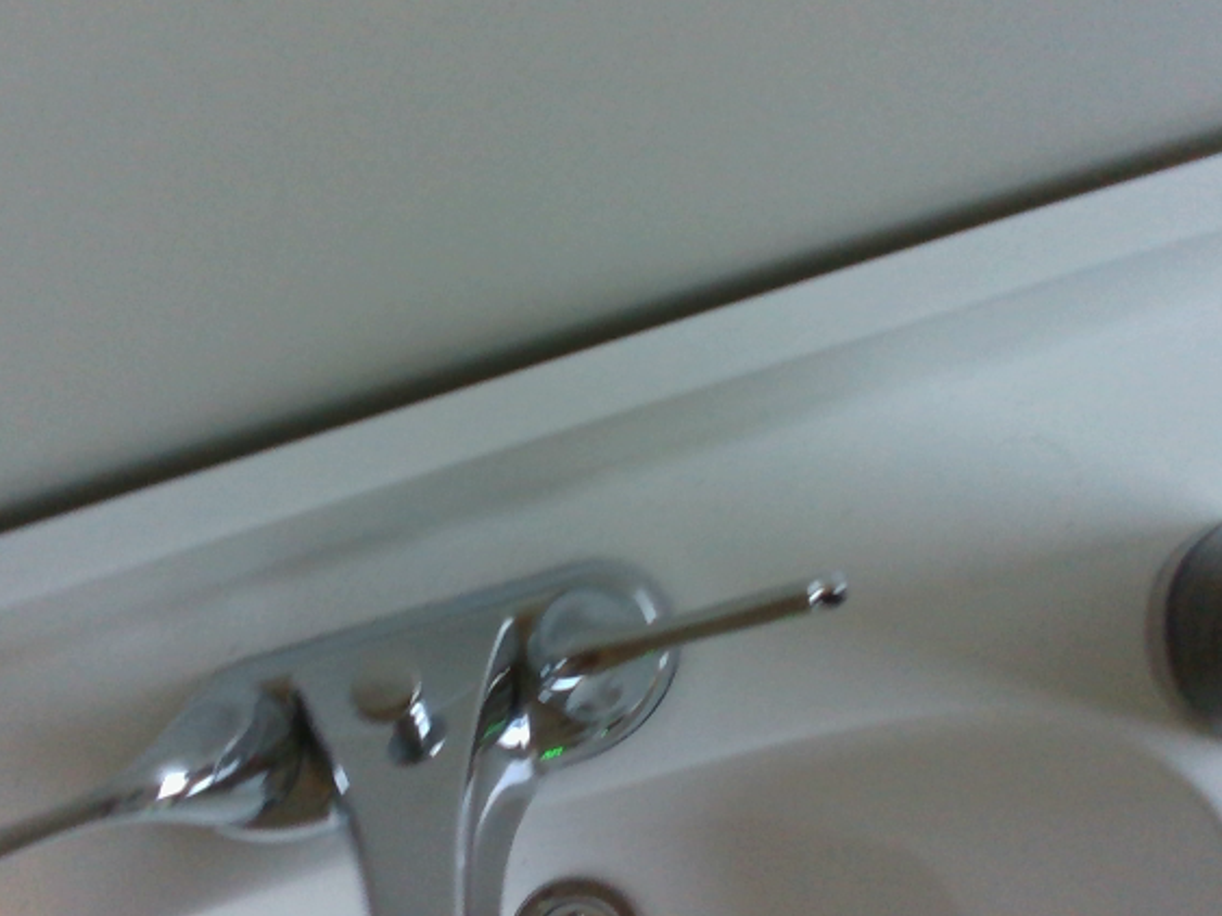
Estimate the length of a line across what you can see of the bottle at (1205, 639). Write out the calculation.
Physical span ≈ 4.9 cm
Opposite edges: (1205, 535), (1205, 723)
Span in the image = 723 - 535 = 188 px
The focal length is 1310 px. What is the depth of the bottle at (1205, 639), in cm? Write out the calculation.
Distance = focal length · physical span / span in the image = 1310 · 4.9 / 188 = 34.1 cm
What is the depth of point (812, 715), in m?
0.36
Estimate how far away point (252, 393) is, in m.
0.39
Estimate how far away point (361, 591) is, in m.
0.38
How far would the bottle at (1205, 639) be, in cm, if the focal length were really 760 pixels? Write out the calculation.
Distance = focal length · physical span / span in the image = 760 · 4.9 / 188 = 19.8 cm
